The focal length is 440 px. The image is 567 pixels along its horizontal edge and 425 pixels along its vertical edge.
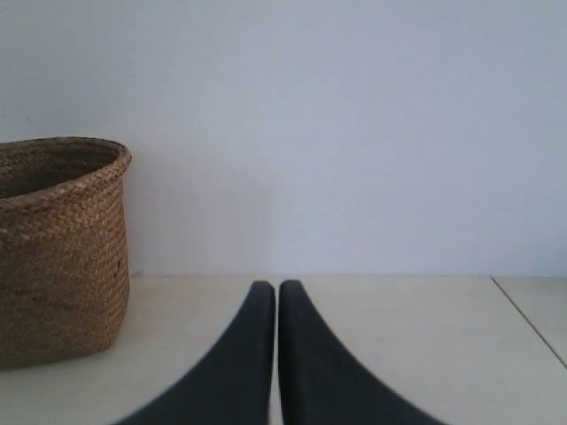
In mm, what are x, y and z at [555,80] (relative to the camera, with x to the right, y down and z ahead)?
(371, -154, 599)

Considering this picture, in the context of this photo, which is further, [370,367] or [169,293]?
[169,293]

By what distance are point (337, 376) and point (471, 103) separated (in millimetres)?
616

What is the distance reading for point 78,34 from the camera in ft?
1.883

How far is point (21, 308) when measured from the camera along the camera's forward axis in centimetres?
48.1

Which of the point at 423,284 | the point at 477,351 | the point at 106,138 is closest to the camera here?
the point at 477,351

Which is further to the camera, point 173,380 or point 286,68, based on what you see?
point 286,68

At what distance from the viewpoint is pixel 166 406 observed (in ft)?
0.204

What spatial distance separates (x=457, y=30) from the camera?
57.3 cm

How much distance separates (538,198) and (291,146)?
0.386m

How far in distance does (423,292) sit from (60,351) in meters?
0.512

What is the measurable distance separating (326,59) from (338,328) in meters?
0.368

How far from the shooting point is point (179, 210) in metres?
0.679

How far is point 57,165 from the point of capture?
24.97 inches

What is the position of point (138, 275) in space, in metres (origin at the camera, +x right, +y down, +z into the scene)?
(-0.238, 0.137, 0.727)

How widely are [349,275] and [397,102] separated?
293mm

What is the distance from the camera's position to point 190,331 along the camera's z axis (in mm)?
602

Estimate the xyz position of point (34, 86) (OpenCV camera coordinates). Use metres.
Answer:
(-0.339, -0.146, 0.602)

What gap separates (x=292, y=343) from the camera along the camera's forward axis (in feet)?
0.276

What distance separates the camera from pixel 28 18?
1.858ft

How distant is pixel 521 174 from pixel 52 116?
0.684 m

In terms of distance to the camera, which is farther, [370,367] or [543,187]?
[543,187]

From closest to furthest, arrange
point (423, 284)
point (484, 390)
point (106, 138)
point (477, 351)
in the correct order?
point (484, 390) < point (477, 351) < point (106, 138) < point (423, 284)
